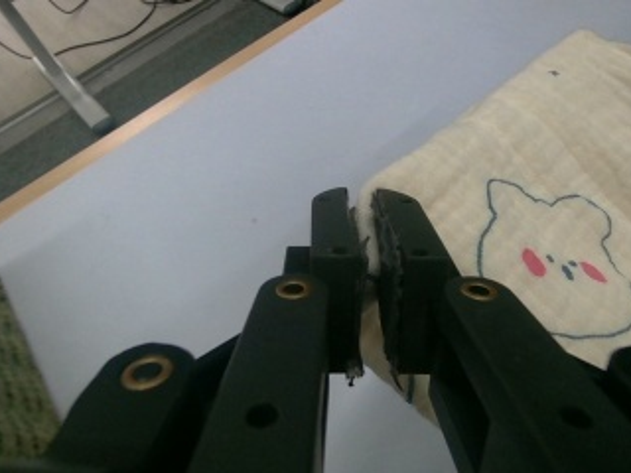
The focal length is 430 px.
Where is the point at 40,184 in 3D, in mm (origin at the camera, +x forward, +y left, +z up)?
(337, 212, 40)

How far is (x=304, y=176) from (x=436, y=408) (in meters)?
0.220

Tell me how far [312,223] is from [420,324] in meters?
0.033

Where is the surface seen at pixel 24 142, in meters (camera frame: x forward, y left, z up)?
(1.360, 0.902, 0.291)

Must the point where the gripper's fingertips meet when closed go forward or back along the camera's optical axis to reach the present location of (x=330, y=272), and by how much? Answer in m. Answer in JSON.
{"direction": "back", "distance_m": 0.026}

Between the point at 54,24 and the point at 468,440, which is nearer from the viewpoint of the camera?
the point at 468,440

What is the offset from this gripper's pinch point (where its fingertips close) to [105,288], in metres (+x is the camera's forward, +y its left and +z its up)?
(0.148, 0.139, -0.029)

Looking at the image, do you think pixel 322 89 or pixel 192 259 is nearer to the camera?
pixel 192 259

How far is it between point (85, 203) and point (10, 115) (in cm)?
141.2

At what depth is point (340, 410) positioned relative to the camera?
0.205 meters

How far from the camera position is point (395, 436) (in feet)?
0.644

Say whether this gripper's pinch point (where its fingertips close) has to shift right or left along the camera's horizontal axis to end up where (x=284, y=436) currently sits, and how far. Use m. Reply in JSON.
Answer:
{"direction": "left", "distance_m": 0.018}

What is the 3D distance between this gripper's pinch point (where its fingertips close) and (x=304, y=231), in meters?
0.152

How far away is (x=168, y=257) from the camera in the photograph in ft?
0.870

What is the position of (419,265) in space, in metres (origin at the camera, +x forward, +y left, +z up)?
(0.082, -0.020, -0.005)

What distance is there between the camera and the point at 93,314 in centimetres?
25.1

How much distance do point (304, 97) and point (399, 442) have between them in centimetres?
24.2

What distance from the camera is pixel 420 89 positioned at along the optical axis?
312 mm

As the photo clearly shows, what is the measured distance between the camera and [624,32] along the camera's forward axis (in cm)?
31.6

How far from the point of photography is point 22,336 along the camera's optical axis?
0.809ft

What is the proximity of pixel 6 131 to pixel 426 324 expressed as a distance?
5.473 feet

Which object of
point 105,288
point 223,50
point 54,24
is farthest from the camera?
point 54,24

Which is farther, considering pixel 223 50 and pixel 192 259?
pixel 223 50

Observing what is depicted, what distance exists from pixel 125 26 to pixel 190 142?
5.275 ft

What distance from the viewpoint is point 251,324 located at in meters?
0.069

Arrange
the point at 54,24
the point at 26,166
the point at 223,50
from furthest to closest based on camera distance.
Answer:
the point at 54,24 > the point at 223,50 > the point at 26,166

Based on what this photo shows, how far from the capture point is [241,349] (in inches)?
2.48
